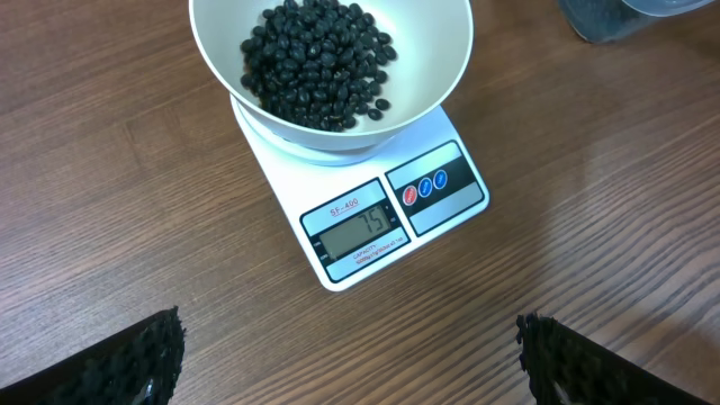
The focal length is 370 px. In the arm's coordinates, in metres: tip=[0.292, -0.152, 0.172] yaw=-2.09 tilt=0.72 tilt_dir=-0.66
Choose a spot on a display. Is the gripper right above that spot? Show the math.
Display: at (368, 224)
Where the gripper would land: (329, 310)
Error right in the image ≈ 0.026 m
Error up in the image ≈ 0.063 m
Image right, in the arm's axes = (cos(yaw), sin(yaw)) = (cos(-2.09), sin(-2.09)) = (-0.496, -0.868)
Image up, in the arm's axes = (-sin(yaw), cos(yaw)) = (0.868, -0.496)
Move = error right · image right + error up · image up = 0.026 · (-0.496, -0.868) + 0.063 · (0.868, -0.496) = (0.042, -0.054) m
Goal = tip + move = (0.292, -0.152) + (0.042, -0.054) = (0.334, -0.206) m
Distance to move = √(0.042² + (-0.054)²) = 0.068 m
Lined up (within 0.02 m)? 0.068 ≥ 0.02, so no
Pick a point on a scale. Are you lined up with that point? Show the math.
Scale: at (374, 198)
Where the gripper would land: (329, 310)
Error right in the image ≈ 0.030 m
Error up in the image ≈ 0.083 m
Image right, in the arm's axes = (cos(yaw), sin(yaw)) = (cos(-2.09), sin(-2.09)) = (-0.496, -0.868)
Image up, in the arm's axes = (-sin(yaw), cos(yaw)) = (0.868, -0.496)
Move = error right · image right + error up · image up = 0.030 · (-0.496, -0.868) + 0.083 · (0.868, -0.496) = (0.057, -0.067) m
Goal = tip + move = (0.292, -0.152) + (0.057, -0.067) = (0.349, -0.219) m
Distance to move = √(0.057² + (-0.067)²) = 0.088 m
Lined up (within 0.02 m)? 0.088 ≥ 0.02, so no
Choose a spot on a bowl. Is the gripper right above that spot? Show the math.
Bowl: at (429, 24)
Where the gripper would land: (329, 310)
Error right in the image ≈ 0.063 m
Error up in the image ≈ 0.201 m
Image right, in the arm's axes = (cos(yaw), sin(yaw)) = (cos(-2.09), sin(-2.09)) = (-0.496, -0.868)
Image up, in the arm's axes = (-sin(yaw), cos(yaw)) = (0.868, -0.496)
Move = error right · image right + error up · image up = 0.063 · (-0.496, -0.868) + 0.201 · (0.868, -0.496) = (0.143, -0.154) m
Goal = tip + move = (0.292, -0.152) + (0.143, -0.154) = (0.435, -0.306) m
Distance to move = √(0.143² + (-0.154)²) = 0.210 m
Lined up (within 0.02 m)? 0.210 ≥ 0.02, so no
